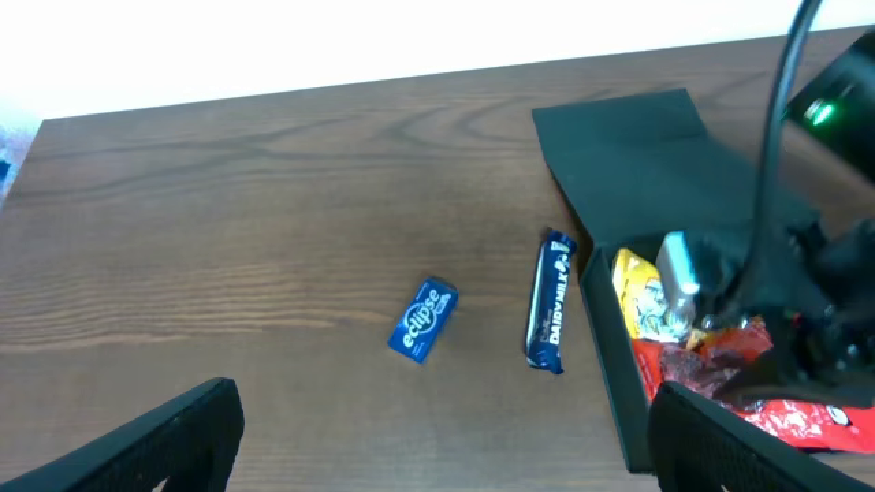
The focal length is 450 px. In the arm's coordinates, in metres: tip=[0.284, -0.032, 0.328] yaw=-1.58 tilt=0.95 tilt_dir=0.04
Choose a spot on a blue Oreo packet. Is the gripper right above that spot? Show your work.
Blue Oreo packet: pixel (417, 330)
Where the gripper would land: (466, 466)
Error right in the picture ≈ -0.044 m
Error up in the picture ≈ 0.119 m
Picture right, in the arm's axes = (cos(yaw), sin(yaw)) = (cos(-1.58), sin(-1.58)) = (-0.009, -1.000)
Picture up, in the arm's axes = (-sin(yaw), cos(yaw)) = (1.000, -0.009)
Move = error right × picture right + error up × picture up = -0.044 × (-0.009, -1.000) + 0.119 × (1.000, -0.009) = (0.119, 0.043) m
Goal = tip + move = (0.284, -0.032) + (0.119, 0.043) = (0.403, 0.011) m
Length of the move = √(0.119² + 0.043²) = 0.127 m
Lined up (within 0.02 m)? 0.127 ≥ 0.02, so no
